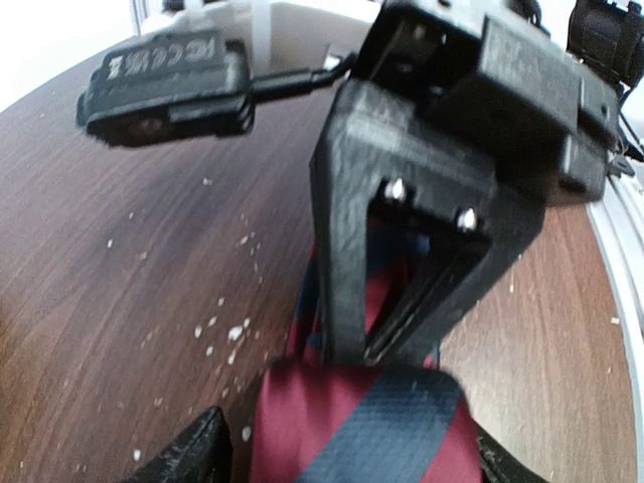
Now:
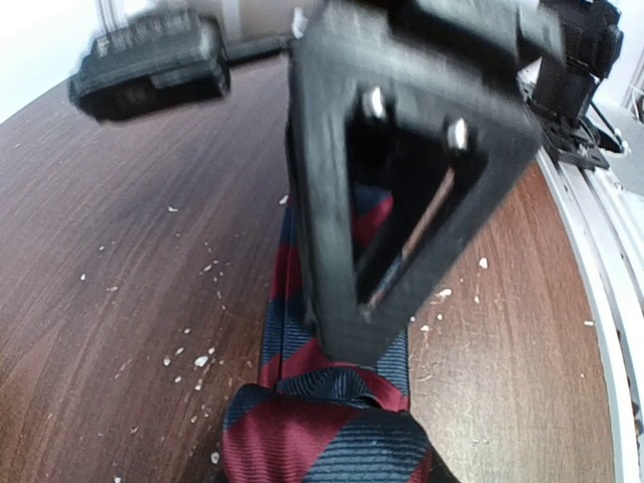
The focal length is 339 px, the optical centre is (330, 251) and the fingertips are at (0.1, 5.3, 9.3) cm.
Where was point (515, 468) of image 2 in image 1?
[547, 456]
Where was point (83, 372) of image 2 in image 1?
[105, 339]
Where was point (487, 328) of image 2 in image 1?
[522, 317]
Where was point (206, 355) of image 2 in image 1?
[241, 327]
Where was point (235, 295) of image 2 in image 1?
[273, 268]
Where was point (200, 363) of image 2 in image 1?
[234, 336]
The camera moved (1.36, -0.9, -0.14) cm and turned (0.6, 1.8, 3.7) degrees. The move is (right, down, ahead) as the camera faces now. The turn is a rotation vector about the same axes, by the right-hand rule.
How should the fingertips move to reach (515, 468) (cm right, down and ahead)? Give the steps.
Same point in image 1: (547, 456)
Lens distortion: too large to triangulate
Depth ≈ 9.8 cm
Right of the camera ≈ 7.1 cm
Down from the camera ≈ 8.3 cm
Offset = (right, down, depth) - fingertips = (7.1, 8.3, 9.8) - (0.1, 5.3, 9.3) = (7.0, 3.0, 0.5) cm
If I closed now, would that point be between the fingertips? no
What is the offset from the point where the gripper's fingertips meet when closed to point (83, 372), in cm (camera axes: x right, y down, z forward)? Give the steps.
Same point in image 1: (105, 339)
Lens distortion: too large to triangulate
Depth ≈ 11.7 cm
Right of the camera ≈ -11.1 cm
Down from the camera ≈ 5.4 cm
Offset = (right, down, depth) - fingertips = (-11.1, 5.4, 11.7) - (0.1, 5.3, 9.3) = (-11.2, 0.1, 2.4) cm
If I closed now, would that point be between the fingertips? no
